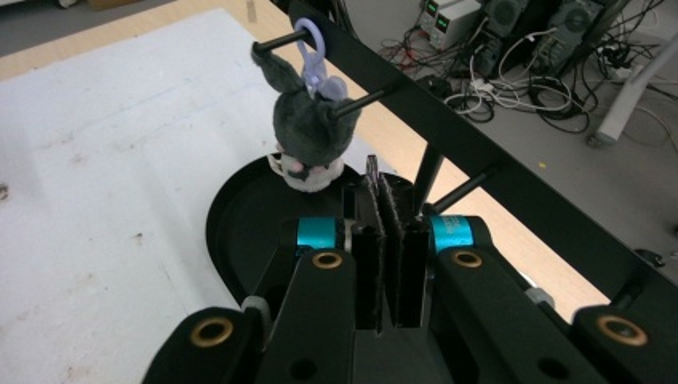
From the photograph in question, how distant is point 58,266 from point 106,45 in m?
0.320

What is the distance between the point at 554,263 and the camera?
0.348 m

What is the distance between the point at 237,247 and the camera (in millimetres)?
322

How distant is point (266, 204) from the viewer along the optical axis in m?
0.347

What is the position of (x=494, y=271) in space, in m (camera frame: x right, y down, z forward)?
(0.029, 0.015, 0.065)

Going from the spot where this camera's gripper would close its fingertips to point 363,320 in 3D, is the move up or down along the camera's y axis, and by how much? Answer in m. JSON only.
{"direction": "down", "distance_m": 0.025}

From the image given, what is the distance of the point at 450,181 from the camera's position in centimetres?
39.5

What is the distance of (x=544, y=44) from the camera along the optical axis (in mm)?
1370

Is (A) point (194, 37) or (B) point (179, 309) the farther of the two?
(A) point (194, 37)

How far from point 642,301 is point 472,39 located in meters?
1.491

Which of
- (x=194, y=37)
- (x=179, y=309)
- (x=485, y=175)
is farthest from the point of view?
(x=194, y=37)

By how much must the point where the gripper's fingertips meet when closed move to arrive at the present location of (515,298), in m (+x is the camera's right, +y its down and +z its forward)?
(0.021, 0.011, -0.055)

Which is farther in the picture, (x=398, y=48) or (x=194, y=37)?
(x=398, y=48)

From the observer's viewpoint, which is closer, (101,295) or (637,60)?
(101,295)

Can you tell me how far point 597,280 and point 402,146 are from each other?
0.981 ft

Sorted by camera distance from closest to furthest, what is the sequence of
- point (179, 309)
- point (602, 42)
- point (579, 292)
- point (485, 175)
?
1. point (485, 175)
2. point (179, 309)
3. point (579, 292)
4. point (602, 42)

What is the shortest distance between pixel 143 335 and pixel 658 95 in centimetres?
196.8

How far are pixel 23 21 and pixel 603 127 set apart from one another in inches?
92.14

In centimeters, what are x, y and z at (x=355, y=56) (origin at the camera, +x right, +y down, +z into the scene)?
(0.9, -7.4, 19.0)

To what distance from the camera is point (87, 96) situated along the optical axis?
418 millimetres

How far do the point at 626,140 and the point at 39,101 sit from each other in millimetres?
1702

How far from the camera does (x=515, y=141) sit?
4.214 ft

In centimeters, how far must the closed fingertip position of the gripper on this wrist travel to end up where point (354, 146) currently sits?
28.9

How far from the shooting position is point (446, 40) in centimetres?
146.7

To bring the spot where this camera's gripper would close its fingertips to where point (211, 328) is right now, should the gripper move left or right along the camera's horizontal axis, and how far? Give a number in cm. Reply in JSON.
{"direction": "left", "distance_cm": 2.9}

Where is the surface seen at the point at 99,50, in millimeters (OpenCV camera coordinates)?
(-322, -190, 464)

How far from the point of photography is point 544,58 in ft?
4.612
